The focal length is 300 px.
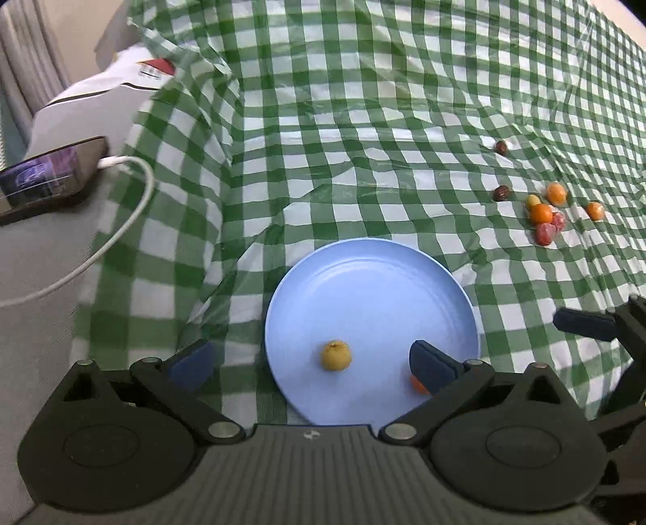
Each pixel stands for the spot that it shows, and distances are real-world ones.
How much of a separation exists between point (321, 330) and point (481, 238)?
240mm

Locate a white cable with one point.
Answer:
[149, 182]

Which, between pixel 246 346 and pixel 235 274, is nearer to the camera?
pixel 246 346

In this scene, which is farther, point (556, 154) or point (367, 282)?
point (556, 154)

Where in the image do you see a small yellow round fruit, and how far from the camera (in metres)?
(336, 354), 0.244 metres

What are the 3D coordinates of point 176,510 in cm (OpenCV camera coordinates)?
(-2.3, 4.0, 3.3)

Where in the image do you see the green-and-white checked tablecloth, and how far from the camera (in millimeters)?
[363, 121], 467 millimeters

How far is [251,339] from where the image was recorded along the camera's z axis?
0.881ft

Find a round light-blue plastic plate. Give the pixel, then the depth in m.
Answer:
[363,291], 0.295 m

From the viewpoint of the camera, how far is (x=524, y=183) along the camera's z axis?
1.316ft

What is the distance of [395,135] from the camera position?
45.0 centimetres

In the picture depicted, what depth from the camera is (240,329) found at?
0.900 ft

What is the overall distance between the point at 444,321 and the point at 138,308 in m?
0.269

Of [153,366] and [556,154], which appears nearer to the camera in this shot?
[153,366]

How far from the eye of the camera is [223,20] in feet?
1.183

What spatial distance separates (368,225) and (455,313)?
14.5cm

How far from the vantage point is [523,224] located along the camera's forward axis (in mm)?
357

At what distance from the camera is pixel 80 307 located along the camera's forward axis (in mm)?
149

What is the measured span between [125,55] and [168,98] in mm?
178

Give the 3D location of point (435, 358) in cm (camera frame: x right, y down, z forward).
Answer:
(5.0, 3.7, 11.3)

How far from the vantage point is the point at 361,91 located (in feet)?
1.543
